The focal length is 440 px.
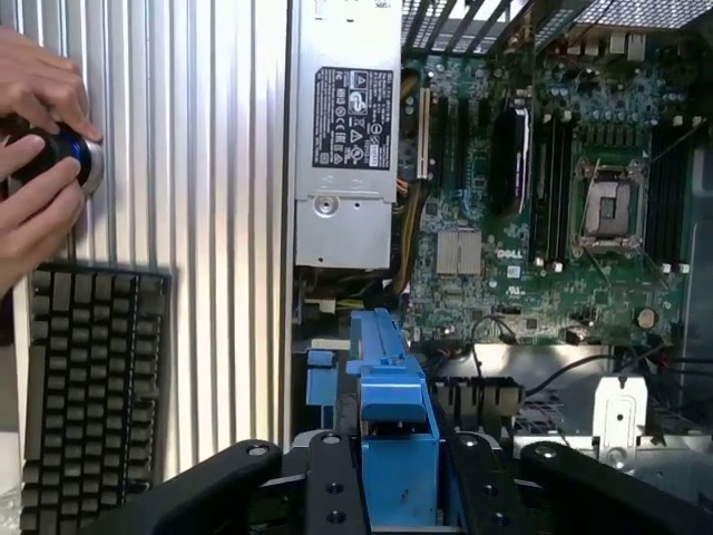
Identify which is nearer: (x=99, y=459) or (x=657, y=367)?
(x=99, y=459)

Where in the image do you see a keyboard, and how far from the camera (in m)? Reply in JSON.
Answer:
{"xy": [96, 401], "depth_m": 0.424}

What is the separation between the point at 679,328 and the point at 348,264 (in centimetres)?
39.1

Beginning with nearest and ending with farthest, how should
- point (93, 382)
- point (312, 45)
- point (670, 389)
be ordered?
point (312, 45), point (93, 382), point (670, 389)

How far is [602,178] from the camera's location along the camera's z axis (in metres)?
0.45

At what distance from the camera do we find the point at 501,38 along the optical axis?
39.4cm

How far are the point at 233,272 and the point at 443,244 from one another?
21.7 centimetres

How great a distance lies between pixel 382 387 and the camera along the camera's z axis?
126 millimetres

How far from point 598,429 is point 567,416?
0.04 meters

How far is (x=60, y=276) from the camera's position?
1.352ft

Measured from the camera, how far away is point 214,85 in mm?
440

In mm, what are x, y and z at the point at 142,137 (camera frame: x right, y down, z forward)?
(-216, -136, 440)

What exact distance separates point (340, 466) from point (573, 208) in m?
0.43

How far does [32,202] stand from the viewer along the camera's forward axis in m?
0.36

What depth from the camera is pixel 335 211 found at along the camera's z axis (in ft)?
0.95

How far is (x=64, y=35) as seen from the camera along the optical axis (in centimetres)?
43.2

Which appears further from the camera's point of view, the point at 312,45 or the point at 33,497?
the point at 33,497

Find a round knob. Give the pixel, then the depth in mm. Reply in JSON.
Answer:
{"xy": [61, 156], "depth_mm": 385}

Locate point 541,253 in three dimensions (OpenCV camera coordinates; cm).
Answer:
(18.3, -1.9, 42.9)
